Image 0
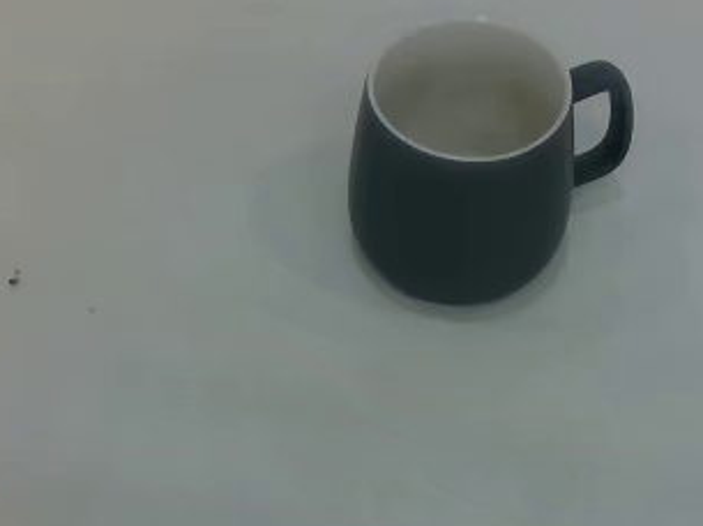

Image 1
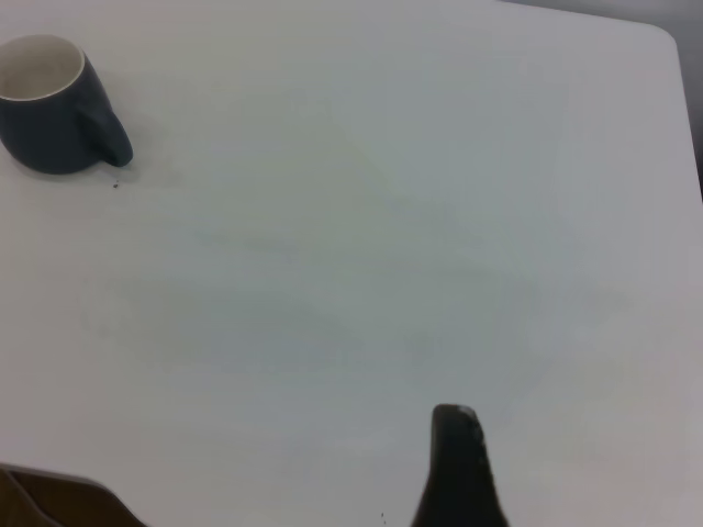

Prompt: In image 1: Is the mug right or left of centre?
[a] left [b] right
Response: a

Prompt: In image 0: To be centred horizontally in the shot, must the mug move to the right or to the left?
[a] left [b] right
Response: a

